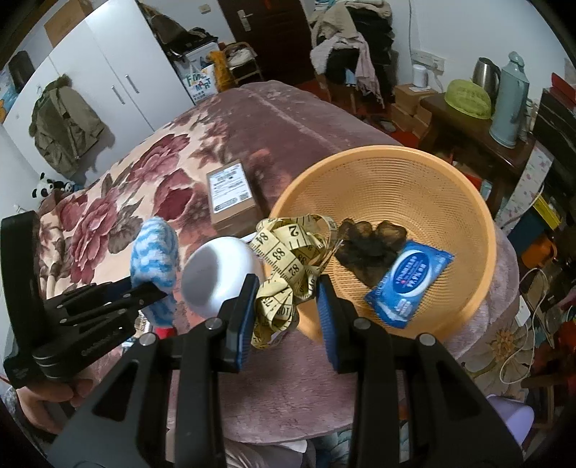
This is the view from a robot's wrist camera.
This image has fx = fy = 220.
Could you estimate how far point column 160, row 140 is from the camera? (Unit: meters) 0.946 m
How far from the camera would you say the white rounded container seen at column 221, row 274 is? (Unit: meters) 0.219 m
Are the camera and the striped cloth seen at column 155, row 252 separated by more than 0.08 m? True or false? true
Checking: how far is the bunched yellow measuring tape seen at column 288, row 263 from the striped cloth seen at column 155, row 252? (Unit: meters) 0.115 m
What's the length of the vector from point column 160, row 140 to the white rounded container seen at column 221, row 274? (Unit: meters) 1.057 m
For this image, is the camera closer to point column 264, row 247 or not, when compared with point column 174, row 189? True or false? true
